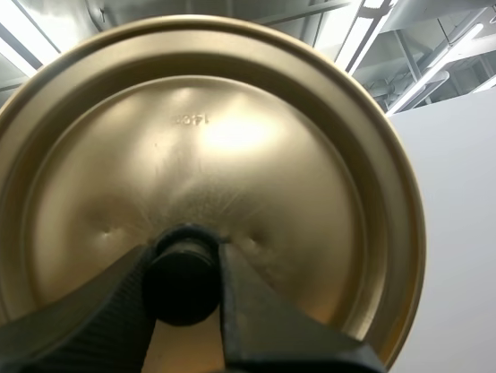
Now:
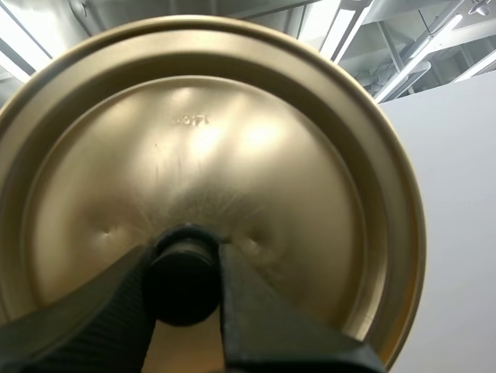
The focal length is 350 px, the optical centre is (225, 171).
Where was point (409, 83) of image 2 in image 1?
[426, 93]
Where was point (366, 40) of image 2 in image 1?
[383, 49]
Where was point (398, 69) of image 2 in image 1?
[416, 79]
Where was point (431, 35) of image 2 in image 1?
[450, 44]
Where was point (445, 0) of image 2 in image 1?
[465, 9]
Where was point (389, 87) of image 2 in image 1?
[406, 97]
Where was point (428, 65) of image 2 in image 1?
[446, 74]
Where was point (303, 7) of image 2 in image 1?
[319, 15]
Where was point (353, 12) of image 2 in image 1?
[370, 20]
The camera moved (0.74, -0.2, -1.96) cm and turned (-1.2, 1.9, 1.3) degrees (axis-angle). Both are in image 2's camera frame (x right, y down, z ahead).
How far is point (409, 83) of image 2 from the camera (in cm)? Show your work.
In image 1: (426, 93)
Lens distortion: small
Corrected for the turn = (426, 93) rotated by (1.2, -1.9, -1.3) degrees = (410, 82)
Disparity in x = 410 - 409 = 1 px, too small to triangulate
Depth by eye: about 457.3 cm
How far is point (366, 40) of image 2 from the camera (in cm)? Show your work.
In image 1: (383, 49)
Lens distortion: small
Corrected for the turn = (383, 49) rotated by (1.2, -1.9, -1.3) degrees = (368, 39)
Disparity in x = 368 - 366 = 2 px, too small to triangulate
Depth by eye: about 396.9 cm
